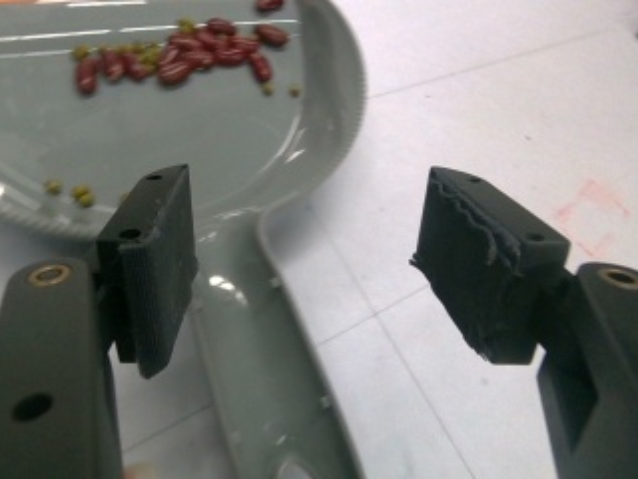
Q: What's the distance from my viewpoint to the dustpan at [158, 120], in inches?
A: 6.8 in.
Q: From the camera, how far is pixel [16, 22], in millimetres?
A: Approximately 170 mm.
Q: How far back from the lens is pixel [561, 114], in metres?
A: It's 0.255 m away.
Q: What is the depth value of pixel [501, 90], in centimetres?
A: It's about 24.8 cm away.
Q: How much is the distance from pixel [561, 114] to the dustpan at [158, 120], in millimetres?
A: I get 219 mm.
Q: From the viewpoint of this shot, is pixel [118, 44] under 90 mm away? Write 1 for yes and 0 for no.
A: 0
